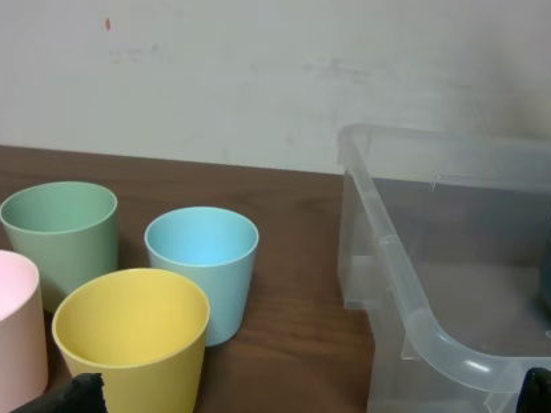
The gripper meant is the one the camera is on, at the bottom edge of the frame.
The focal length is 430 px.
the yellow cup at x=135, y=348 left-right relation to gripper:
Left
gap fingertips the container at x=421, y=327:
3 inches
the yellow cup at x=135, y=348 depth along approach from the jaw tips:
6 inches
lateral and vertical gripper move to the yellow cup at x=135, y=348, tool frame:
4 inches to the left; 4 inches down
